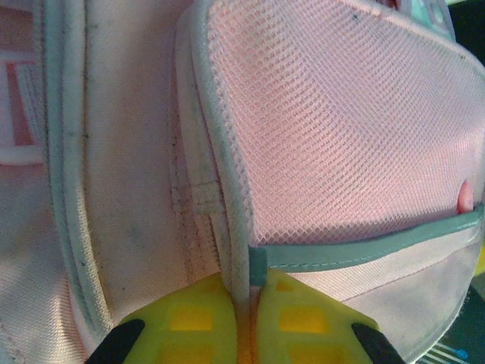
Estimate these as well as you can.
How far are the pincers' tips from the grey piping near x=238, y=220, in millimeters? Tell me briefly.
26 millimetres from the fingertips.
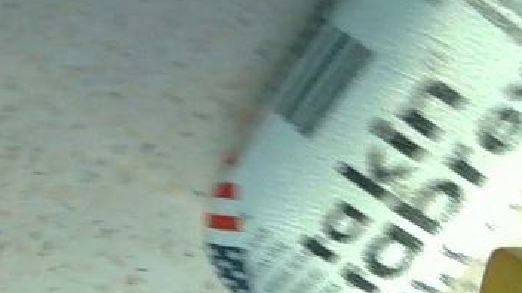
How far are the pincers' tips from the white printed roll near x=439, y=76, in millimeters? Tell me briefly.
65 millimetres from the fingertips.
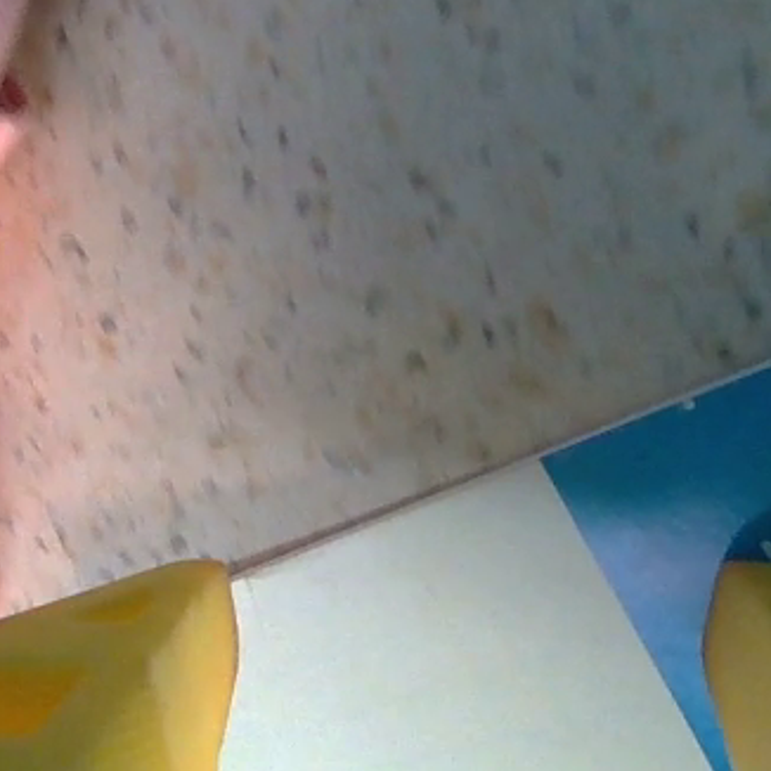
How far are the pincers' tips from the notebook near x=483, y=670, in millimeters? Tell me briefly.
21 millimetres from the fingertips.
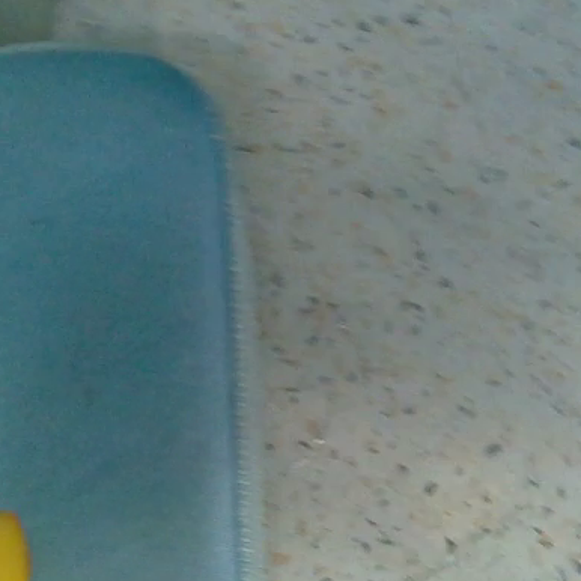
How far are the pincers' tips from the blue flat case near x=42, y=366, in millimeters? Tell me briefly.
63 millimetres from the fingertips.
